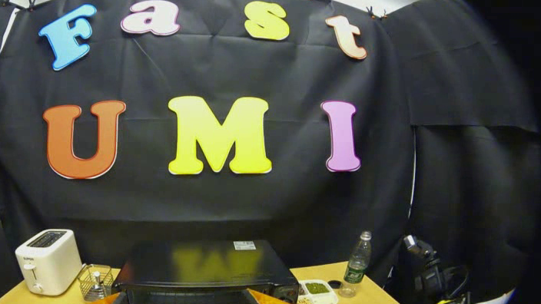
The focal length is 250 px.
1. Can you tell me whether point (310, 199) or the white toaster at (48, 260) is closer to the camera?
the white toaster at (48, 260)
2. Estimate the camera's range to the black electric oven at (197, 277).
about 33.6 cm
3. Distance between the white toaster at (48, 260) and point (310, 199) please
about 79.1 cm
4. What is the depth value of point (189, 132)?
about 69.9 cm
